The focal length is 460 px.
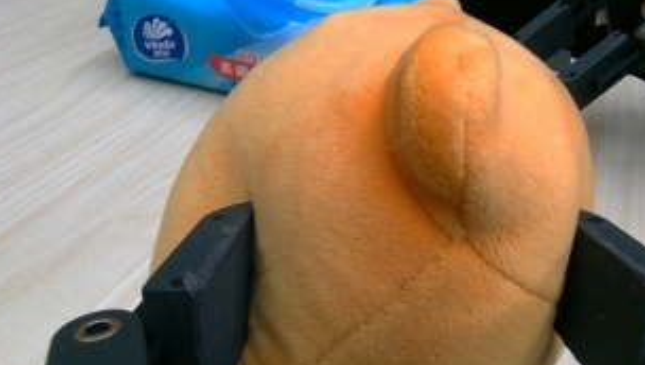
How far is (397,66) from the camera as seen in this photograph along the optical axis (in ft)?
0.246

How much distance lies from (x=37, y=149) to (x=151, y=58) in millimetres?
82

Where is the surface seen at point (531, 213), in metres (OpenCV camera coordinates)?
(0.034, 0.005, 0.071)

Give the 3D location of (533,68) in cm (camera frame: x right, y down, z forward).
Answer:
(3.8, -2.0, 8.0)

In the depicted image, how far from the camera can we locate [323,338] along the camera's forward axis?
0.250 feet

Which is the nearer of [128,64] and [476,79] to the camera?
[476,79]

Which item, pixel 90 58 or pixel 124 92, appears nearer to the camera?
pixel 124 92

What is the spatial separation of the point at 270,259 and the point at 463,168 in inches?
1.48

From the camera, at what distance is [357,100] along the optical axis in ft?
0.260

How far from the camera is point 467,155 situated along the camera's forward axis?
0.068 metres

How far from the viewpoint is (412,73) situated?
0.232 feet

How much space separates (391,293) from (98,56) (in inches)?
12.32

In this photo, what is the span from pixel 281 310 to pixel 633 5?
27.4 centimetres

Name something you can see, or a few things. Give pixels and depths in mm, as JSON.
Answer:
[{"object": "plush toy", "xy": [376, 226], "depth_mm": 74}]

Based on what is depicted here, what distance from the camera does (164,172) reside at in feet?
0.784

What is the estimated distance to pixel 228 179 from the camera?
0.308 ft

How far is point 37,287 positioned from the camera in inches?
7.26

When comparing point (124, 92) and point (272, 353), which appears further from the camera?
point (124, 92)
